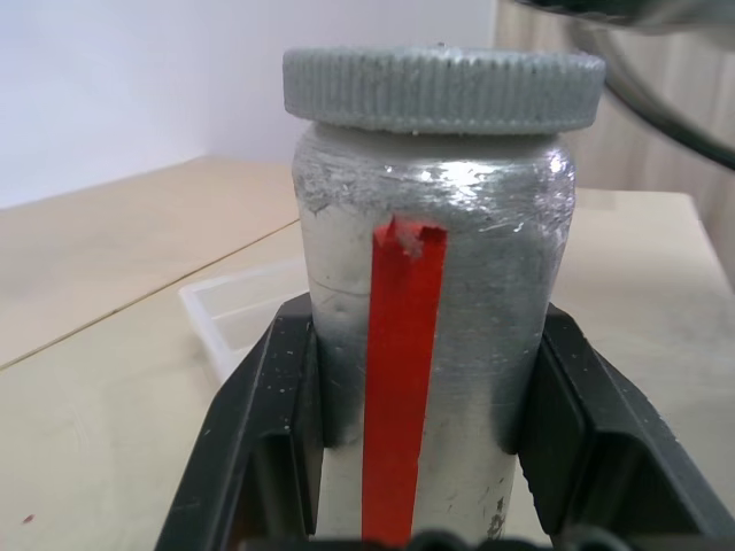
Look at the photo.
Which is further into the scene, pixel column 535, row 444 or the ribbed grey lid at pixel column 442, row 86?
Pixel column 535, row 444 lies farther out.
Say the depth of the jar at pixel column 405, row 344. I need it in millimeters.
61 mm.
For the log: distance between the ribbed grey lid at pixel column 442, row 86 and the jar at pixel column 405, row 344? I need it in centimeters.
About 3.3 cm, straight-line.
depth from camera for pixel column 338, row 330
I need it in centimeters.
About 7.0 cm from the camera.
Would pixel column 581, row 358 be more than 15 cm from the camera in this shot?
No.
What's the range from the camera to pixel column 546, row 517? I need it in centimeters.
Around 7.0 cm.
